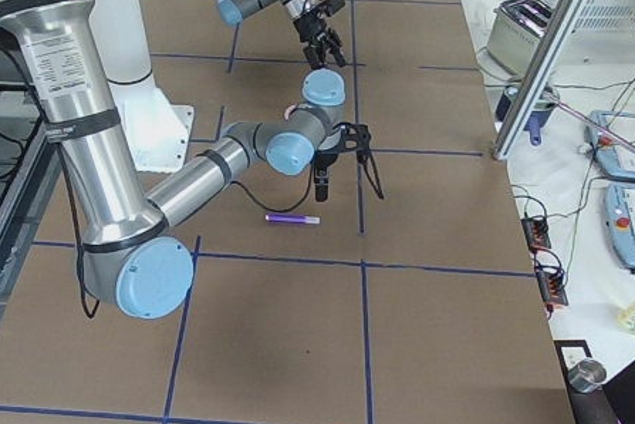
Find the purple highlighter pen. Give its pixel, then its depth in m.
(303, 219), 1.311 m
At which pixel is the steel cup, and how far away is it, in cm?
(587, 376), 108.4 cm
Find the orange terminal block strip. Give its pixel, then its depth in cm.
(550, 281), 129.3 cm
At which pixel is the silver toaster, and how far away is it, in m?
(519, 24), 1.744 m
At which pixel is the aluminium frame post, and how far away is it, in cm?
(554, 54), 117.0 cm
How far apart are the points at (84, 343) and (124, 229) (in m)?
0.52
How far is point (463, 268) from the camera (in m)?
1.23
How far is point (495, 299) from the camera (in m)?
1.18
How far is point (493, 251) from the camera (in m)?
1.26
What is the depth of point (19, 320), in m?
1.15
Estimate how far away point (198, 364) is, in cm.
109.0
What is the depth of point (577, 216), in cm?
146.0
